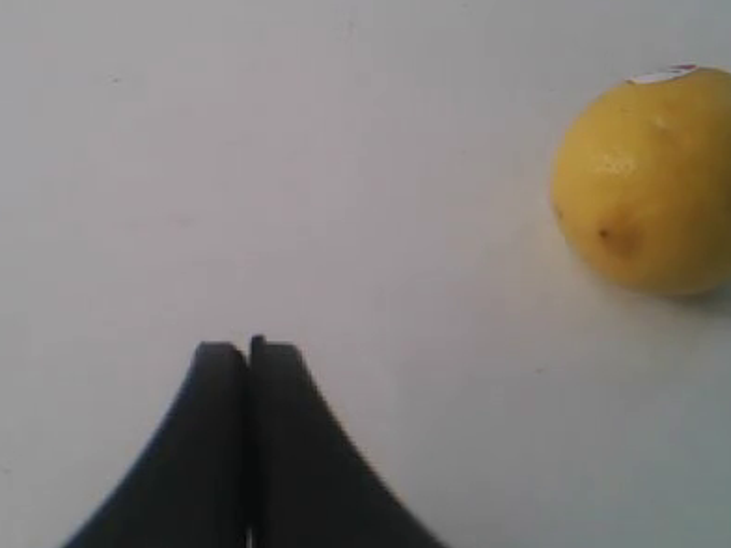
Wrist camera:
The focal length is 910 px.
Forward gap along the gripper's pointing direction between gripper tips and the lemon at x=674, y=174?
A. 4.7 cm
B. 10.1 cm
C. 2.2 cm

B

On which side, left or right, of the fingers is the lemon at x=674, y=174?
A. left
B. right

B

